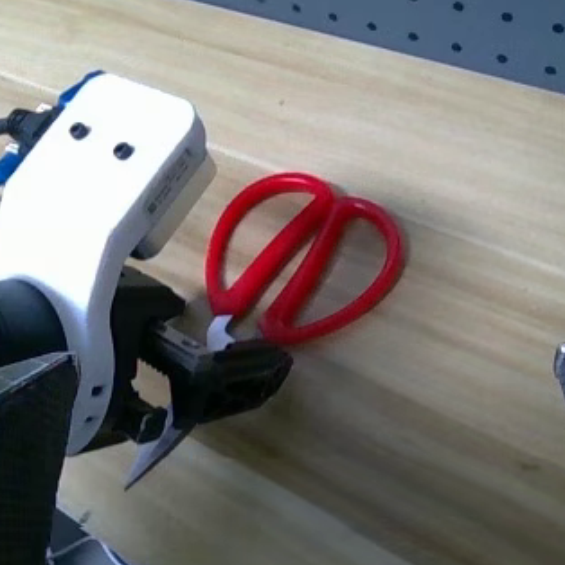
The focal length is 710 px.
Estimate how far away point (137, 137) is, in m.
0.21
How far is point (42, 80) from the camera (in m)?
0.44
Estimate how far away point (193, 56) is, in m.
0.42
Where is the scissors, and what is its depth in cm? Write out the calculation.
Pixel: (322, 220)
Edge pixels: (205, 263), (403, 257)
Apparent size = √((403 − 205)² + (263 − 257)²) = 198 px
Actual size ≈ 9.2 cm
Distance = focal length × actual size / apparent size = 710 × 9.2 / 198 = 33.0 cm
